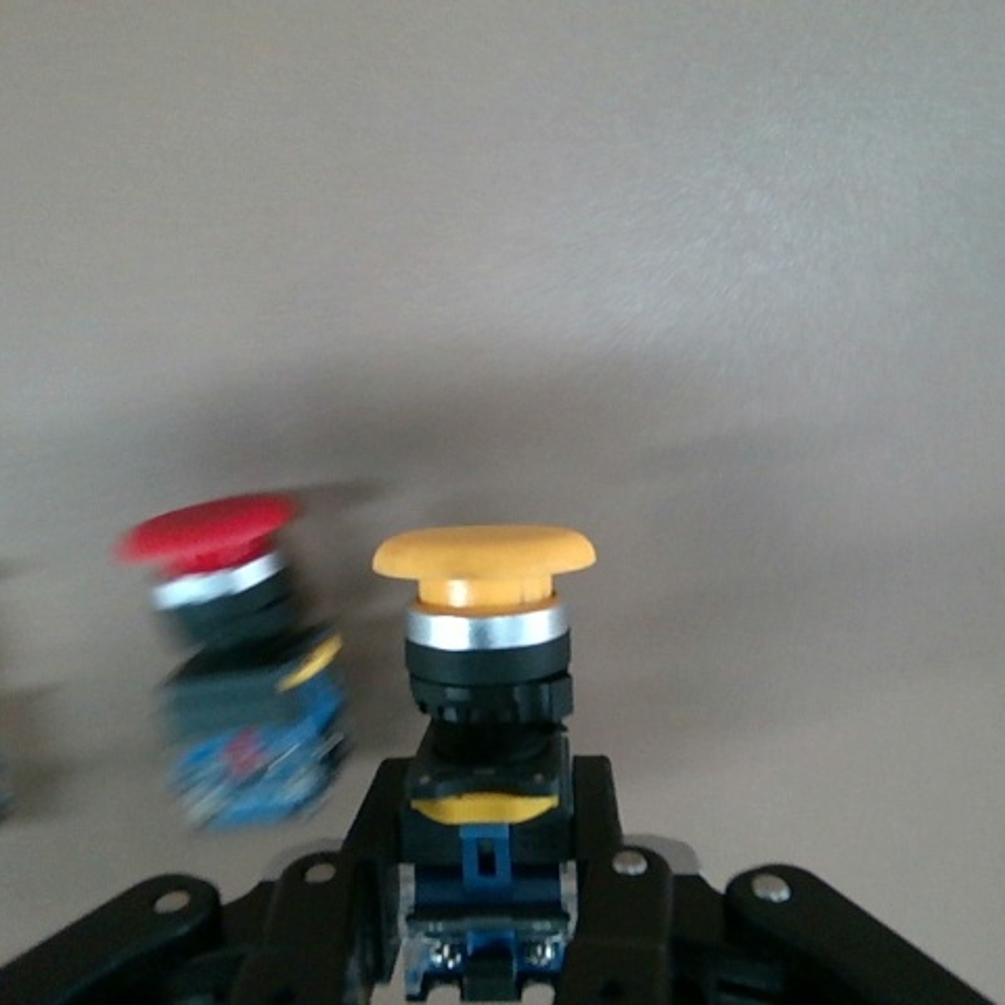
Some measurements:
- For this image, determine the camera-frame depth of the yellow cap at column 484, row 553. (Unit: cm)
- 13.6 cm
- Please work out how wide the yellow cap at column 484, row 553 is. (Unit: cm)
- 1.6 cm
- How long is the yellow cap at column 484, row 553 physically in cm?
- 3.8 cm
